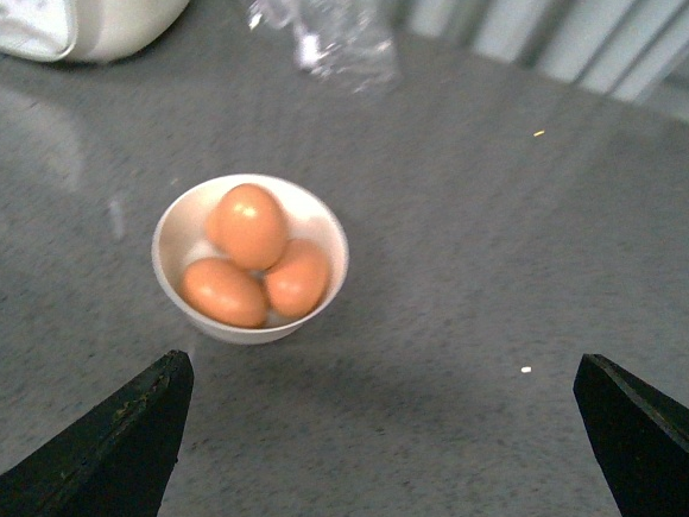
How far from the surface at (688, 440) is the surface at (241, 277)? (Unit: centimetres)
24.7 cm

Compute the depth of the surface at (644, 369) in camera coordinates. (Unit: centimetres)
36.8 cm

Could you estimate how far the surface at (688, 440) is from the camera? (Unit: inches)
2.9 in

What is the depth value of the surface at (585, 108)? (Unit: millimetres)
580 mm

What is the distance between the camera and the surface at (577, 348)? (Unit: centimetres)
36.4 cm

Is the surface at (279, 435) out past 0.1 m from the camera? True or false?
True

